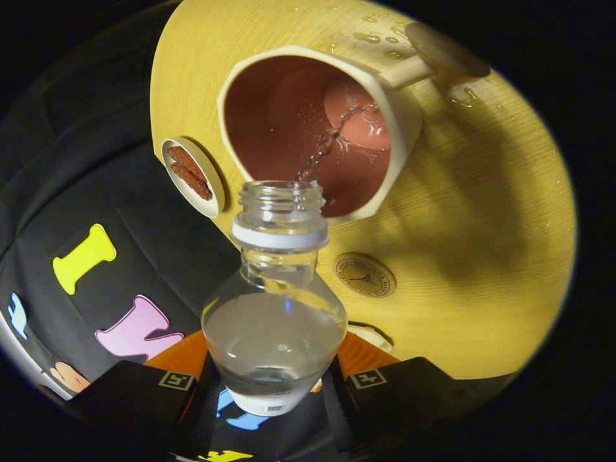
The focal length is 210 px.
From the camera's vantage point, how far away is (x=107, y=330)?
34.6cm

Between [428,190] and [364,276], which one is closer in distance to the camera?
[428,190]

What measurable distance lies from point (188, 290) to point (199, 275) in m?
0.063

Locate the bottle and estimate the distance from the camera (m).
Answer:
(275, 321), 0.075 m

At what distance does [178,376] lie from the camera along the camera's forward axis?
0.055 m

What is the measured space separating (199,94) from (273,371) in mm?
338

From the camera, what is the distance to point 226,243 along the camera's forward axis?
2.036 feet

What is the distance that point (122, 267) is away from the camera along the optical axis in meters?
0.448

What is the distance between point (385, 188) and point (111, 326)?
0.772m

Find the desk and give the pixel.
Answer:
[487,256]

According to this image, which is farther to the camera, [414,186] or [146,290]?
[146,290]

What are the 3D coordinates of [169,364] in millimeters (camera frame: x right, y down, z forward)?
(-64, 76, 65)

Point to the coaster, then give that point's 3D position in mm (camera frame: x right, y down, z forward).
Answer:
[365,274], at (79, 65, 272)

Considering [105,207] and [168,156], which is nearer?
[168,156]

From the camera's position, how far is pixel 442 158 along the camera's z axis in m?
0.121

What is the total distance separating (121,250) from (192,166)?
1.454ft

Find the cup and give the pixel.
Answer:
(313, 128)

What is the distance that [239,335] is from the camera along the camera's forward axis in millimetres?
71

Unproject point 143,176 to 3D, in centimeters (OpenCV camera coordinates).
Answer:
(-58.4, -24.0, 56.7)

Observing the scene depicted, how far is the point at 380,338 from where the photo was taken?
0.334 meters

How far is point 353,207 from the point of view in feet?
0.304
